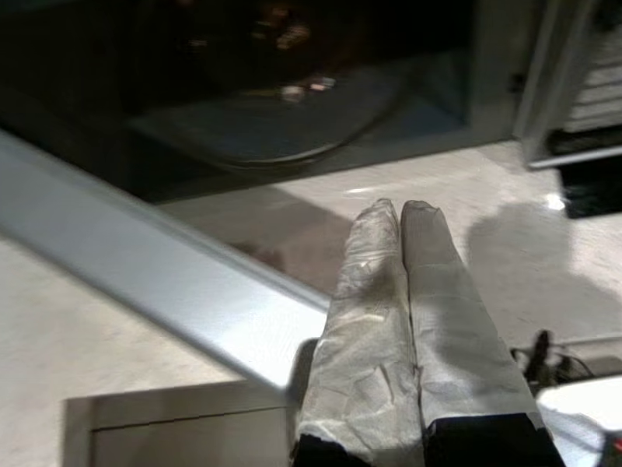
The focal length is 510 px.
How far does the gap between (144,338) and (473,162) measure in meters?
0.346

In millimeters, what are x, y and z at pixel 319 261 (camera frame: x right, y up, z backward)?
(9, -26, -465)

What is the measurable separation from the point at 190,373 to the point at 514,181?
0.338m

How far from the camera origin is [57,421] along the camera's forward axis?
49.1cm

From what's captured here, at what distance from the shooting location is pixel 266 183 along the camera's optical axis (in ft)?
1.637

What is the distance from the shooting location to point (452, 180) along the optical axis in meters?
0.454

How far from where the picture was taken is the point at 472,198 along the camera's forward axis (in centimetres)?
44.4

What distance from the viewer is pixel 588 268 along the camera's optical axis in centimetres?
40.2

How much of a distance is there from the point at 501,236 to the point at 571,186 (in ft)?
0.237

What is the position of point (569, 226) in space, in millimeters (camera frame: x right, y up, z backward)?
(220, 6, -415)

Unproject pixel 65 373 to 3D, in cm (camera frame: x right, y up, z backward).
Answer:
(-23.4, -13.5, -49.9)

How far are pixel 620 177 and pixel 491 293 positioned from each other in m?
0.147

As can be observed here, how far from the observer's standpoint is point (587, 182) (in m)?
0.415

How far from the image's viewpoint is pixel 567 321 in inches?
15.56

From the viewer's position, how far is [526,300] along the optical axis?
409 millimetres

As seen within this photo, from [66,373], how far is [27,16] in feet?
1.141

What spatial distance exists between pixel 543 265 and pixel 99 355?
41.3 cm

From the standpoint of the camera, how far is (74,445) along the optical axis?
1.583 feet
